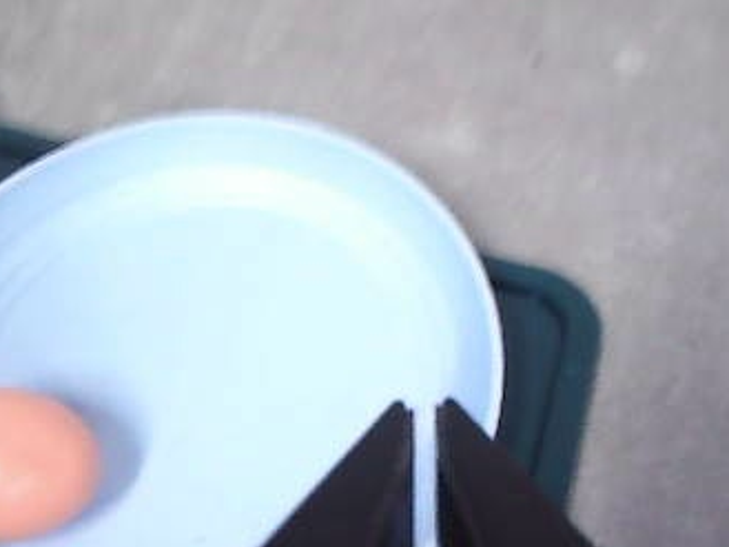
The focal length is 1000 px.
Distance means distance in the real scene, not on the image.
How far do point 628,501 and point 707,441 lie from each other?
0.120 ft

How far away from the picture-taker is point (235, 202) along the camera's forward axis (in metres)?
0.37

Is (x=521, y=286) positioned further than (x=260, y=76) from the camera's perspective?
No

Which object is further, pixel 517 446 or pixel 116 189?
pixel 116 189

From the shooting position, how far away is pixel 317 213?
36.9cm

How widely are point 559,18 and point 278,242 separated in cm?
17.9

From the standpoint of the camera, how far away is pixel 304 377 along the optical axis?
342mm

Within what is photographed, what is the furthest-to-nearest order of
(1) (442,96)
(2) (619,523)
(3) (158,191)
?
(1) (442,96) → (3) (158,191) → (2) (619,523)

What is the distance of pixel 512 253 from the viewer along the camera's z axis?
0.38 metres

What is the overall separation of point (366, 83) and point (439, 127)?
0.128 ft

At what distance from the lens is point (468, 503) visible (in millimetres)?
96

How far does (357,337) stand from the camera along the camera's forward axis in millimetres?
347

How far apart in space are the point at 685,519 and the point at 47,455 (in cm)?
19.8

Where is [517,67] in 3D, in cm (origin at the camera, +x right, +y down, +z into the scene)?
(6.7, -9.0, 43.0)

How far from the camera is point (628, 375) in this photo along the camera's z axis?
35.3 centimetres

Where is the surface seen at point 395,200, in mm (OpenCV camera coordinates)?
(11, -26, 356)

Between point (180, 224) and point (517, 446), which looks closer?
point (517, 446)

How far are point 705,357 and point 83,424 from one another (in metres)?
0.21

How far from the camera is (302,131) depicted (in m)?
0.37

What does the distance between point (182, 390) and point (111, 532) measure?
0.05 metres

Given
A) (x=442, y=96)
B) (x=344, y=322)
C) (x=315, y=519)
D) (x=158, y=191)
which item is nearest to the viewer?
(x=315, y=519)

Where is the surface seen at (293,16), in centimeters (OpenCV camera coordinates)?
(-3.2, -11.6, 44.6)

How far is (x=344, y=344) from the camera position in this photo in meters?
0.35
